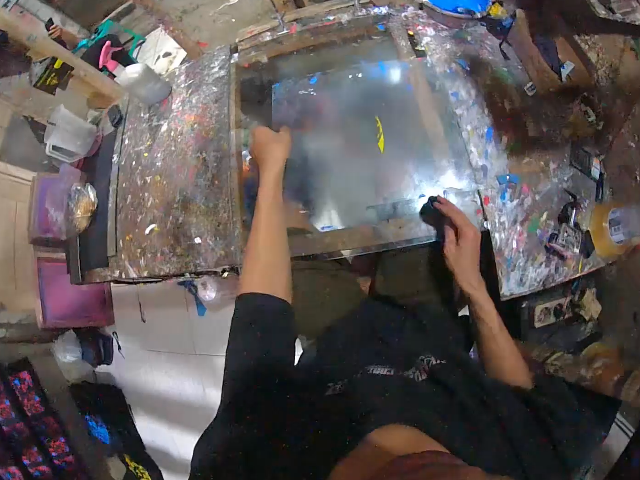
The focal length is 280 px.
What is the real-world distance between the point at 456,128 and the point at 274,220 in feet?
1.292

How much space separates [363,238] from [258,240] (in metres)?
0.208

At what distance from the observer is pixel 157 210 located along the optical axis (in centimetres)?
61.9

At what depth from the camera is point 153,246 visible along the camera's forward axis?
1.999ft

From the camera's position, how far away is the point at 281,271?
1.320 feet

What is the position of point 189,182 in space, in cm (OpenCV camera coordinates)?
(-30.6, -13.1, 59.8)

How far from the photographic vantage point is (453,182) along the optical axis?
1.568ft

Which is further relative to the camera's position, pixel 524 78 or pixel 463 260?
pixel 524 78

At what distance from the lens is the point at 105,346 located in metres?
1.240

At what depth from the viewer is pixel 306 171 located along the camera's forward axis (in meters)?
0.556

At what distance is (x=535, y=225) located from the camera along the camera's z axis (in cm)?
42.3

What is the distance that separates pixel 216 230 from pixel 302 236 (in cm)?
18.5

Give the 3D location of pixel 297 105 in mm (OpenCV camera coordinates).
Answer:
(-50, -295, 569)

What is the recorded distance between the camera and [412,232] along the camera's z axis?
49.6 centimetres

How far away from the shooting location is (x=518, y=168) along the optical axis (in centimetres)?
44.4

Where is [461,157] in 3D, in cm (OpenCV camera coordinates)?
(27.3, -15.7, 47.8)

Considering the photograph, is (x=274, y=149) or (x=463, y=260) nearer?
(x=463, y=260)

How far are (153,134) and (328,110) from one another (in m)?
0.494

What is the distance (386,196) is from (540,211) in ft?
1.045

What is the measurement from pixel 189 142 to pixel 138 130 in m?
0.232
